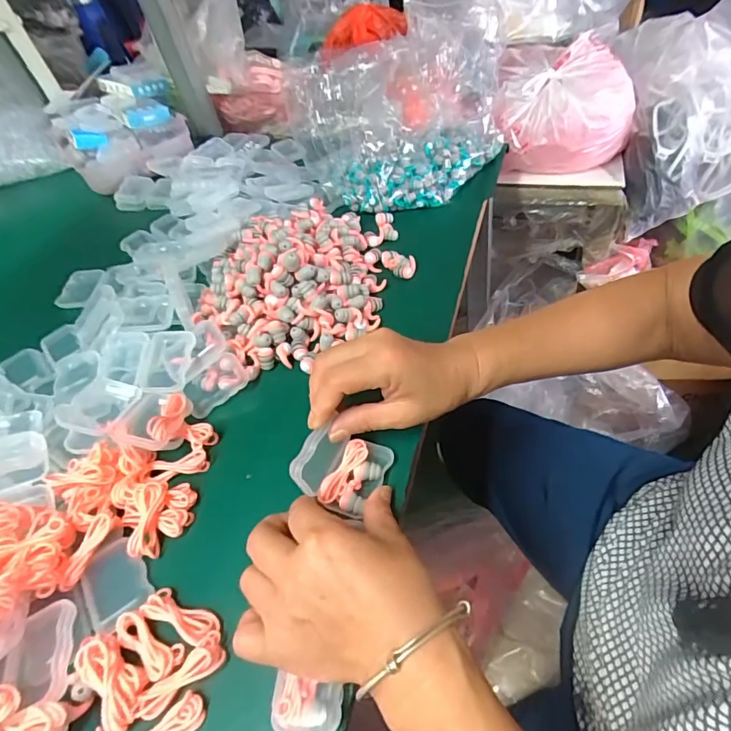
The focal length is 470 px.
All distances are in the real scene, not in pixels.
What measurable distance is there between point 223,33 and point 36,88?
0.331 meters

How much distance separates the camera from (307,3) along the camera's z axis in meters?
0.886

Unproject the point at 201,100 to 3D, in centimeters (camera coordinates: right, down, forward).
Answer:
(-25.1, -41.8, 77.5)

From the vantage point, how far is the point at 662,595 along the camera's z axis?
10.11 inches

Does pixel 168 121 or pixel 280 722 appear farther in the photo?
pixel 168 121

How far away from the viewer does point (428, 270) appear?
2.073ft

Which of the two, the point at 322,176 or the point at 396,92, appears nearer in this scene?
the point at 322,176

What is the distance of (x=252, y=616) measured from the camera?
0.267m

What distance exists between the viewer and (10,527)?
0.322m

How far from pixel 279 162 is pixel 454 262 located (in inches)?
11.08

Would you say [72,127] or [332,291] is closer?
[332,291]

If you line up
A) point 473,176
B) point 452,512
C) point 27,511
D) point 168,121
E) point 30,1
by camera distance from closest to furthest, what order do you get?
point 27,511, point 473,176, point 452,512, point 168,121, point 30,1

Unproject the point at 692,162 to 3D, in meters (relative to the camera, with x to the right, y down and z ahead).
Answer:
(0.481, -0.297, 0.635)

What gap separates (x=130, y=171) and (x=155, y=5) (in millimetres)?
215

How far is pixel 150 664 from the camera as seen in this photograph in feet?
0.940

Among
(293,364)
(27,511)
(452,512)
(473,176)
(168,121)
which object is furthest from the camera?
(168,121)

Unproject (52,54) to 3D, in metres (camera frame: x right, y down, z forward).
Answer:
(-0.552, -0.559, 0.915)

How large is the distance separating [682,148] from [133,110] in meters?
0.802

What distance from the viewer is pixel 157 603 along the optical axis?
12.03 inches

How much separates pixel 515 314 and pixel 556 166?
0.265m

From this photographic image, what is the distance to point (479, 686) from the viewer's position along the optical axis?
21.6cm

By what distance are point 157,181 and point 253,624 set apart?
599 millimetres

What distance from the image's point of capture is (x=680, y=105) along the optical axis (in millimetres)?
661
